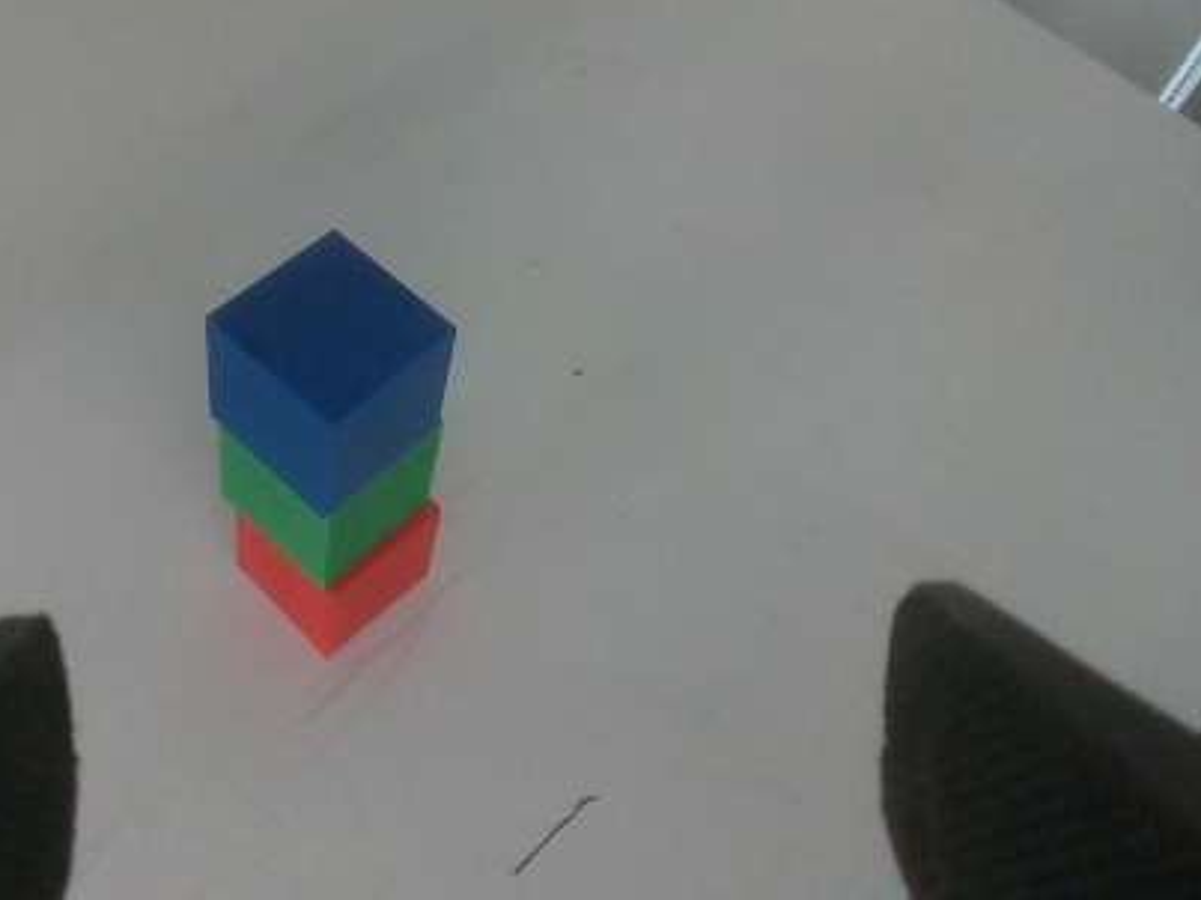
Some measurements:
Compared to 200 mm, is the blue cube seen at (x=329, y=344) wider? No
How much distance separates the camera from the blue cube seen at (x=329, y=344)? Approximately 378 mm.
